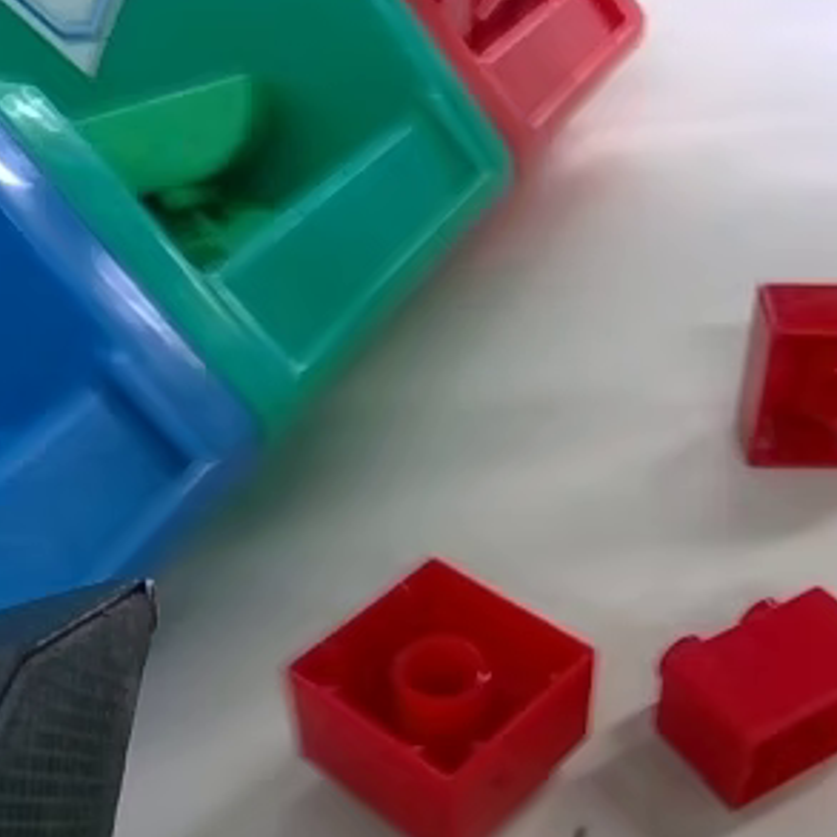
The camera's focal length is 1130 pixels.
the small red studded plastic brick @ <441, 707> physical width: 3.6cm
